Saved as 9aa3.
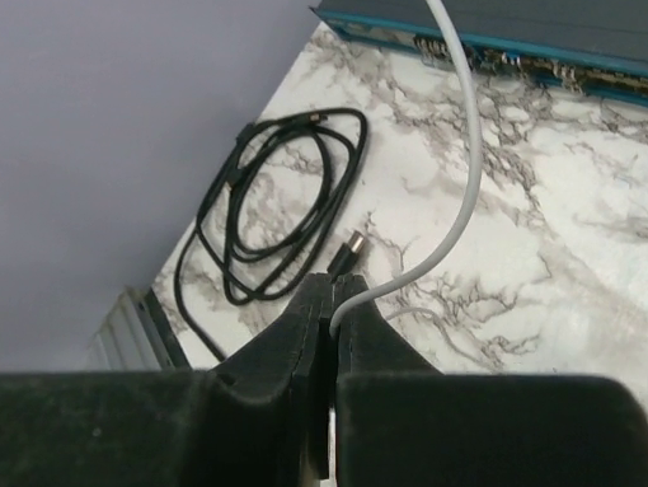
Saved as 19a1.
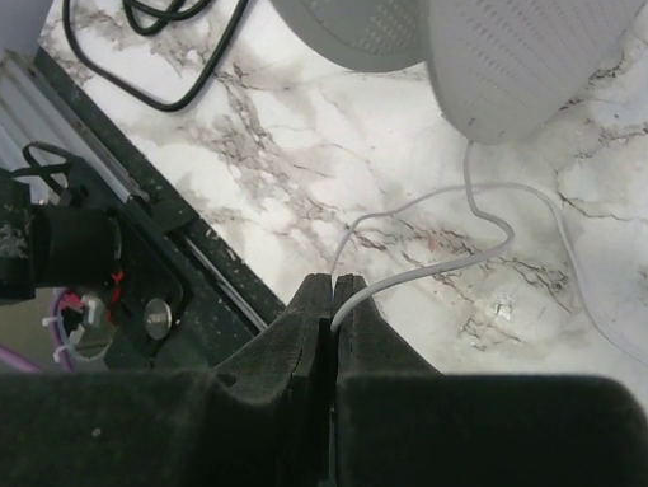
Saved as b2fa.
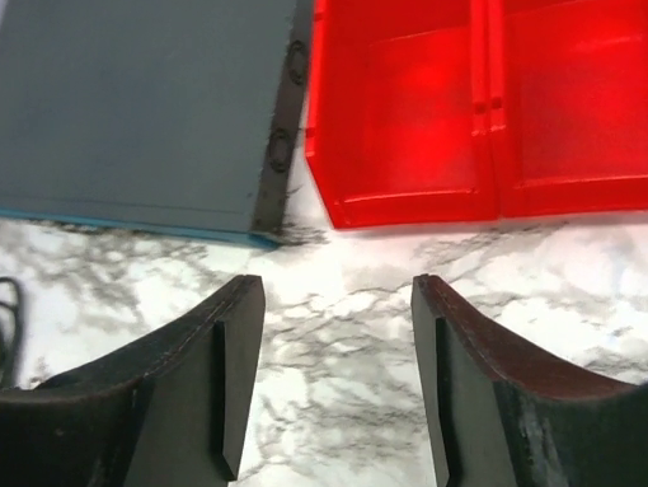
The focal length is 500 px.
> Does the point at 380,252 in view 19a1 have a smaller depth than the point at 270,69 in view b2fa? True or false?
True.
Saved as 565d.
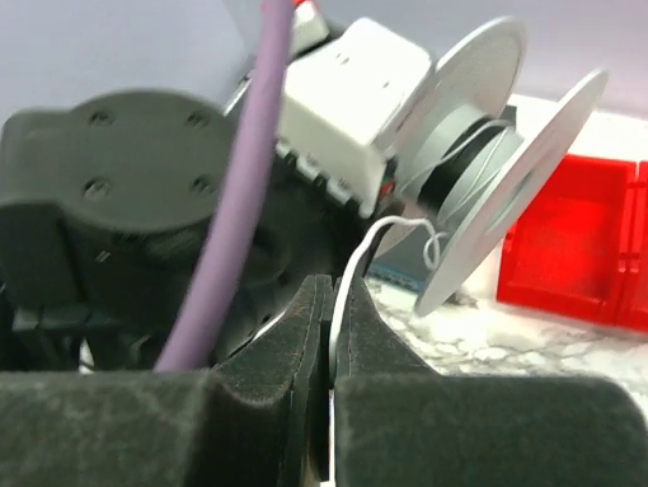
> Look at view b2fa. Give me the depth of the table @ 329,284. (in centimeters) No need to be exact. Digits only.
39
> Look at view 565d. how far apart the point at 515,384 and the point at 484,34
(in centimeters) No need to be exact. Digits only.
29
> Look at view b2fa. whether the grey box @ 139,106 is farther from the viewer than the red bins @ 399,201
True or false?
True.
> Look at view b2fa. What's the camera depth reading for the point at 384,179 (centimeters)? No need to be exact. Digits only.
39
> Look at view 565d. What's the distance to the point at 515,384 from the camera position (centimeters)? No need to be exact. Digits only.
3
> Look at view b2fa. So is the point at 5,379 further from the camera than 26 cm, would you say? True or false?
True.
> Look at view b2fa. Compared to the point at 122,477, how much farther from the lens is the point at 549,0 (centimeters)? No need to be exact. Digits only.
27
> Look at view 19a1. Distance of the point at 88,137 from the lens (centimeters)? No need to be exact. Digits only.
46
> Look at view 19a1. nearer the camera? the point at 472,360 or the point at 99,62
point at 472,360
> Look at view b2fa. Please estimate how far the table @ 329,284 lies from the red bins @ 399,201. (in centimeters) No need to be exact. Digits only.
10
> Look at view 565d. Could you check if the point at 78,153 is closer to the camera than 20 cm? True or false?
True.
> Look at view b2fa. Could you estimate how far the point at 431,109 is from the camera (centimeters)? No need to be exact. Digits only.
38
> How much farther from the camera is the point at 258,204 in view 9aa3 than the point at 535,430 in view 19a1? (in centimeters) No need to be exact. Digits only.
49
